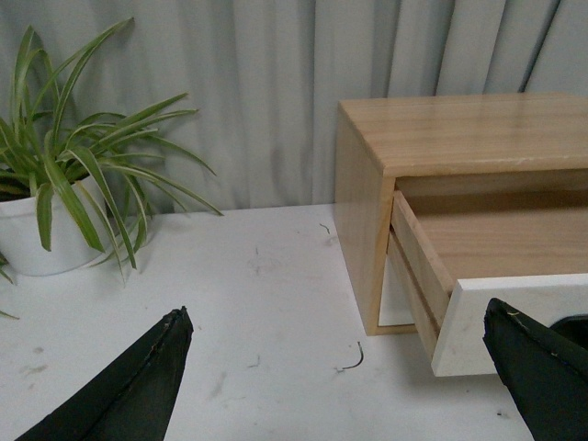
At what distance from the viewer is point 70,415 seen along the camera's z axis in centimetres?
6.3

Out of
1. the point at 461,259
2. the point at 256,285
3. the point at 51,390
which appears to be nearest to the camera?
the point at 461,259

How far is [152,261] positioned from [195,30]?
336mm

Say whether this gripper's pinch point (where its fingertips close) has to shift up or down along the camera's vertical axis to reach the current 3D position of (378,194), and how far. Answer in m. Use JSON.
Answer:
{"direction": "up", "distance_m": 0.049}

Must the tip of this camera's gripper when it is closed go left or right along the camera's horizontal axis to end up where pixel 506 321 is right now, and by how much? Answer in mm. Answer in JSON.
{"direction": "right", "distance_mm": 44}

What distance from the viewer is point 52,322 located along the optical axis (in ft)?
1.455

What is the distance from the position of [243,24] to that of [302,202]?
30.3cm

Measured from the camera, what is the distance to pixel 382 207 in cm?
32.5

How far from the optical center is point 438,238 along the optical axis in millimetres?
357

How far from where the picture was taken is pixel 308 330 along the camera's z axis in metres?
0.425

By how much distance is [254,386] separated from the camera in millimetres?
364

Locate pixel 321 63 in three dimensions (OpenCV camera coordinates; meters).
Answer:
(0.039, -0.235, 0.530)

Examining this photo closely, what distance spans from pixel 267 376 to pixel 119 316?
0.680ft

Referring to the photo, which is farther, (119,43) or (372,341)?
(119,43)

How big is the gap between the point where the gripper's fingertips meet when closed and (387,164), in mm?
231

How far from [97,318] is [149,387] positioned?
0.434 m

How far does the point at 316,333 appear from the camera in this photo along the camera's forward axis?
1.378 ft

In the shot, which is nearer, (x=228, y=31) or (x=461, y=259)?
(x=461, y=259)

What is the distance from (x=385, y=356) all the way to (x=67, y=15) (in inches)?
23.15

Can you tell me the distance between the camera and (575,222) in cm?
37.1

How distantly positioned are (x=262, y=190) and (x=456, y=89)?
34.9 cm

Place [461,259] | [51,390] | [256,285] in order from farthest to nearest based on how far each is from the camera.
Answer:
[256,285] > [51,390] > [461,259]

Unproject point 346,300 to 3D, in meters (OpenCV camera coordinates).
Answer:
(0.067, 0.095, 0.464)

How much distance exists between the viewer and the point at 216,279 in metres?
0.507

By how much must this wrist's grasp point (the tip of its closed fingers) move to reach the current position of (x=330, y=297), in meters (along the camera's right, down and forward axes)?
(0.038, 0.070, 0.368)

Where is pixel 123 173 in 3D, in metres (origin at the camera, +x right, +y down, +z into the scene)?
(-0.231, -0.071, 0.494)

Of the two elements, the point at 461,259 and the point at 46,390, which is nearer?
the point at 461,259
